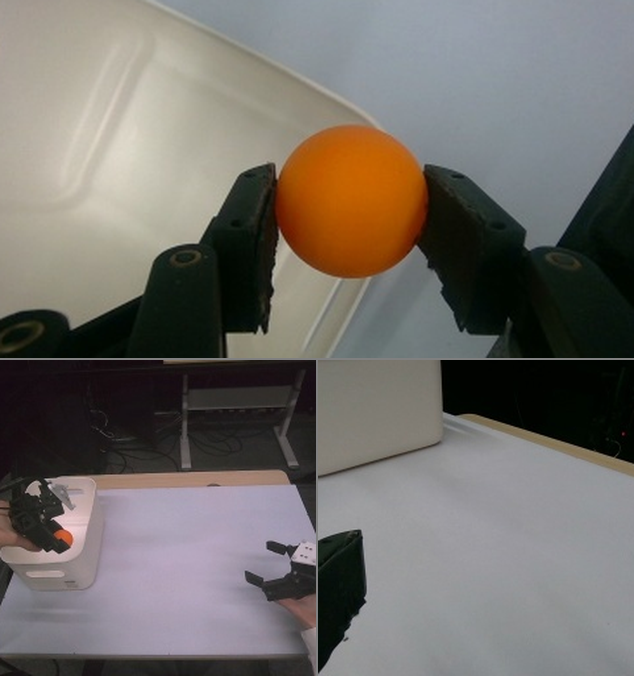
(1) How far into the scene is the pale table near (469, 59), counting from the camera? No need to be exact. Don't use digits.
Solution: two hundred seventy-seven millimetres
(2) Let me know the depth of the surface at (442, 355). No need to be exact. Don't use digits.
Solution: three hundred seven millimetres
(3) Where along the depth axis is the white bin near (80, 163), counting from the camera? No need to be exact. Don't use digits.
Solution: three hundred nine millimetres
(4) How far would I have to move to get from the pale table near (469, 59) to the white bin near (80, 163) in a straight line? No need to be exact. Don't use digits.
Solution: three hundred twenty millimetres
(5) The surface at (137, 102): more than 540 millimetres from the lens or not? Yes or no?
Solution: no
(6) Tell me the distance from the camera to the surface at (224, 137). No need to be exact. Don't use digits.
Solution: three hundred three millimetres
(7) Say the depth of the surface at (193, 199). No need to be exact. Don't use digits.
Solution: three hundred fourteen millimetres
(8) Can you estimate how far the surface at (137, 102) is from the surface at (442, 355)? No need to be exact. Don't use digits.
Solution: three hundred twenty-two millimetres
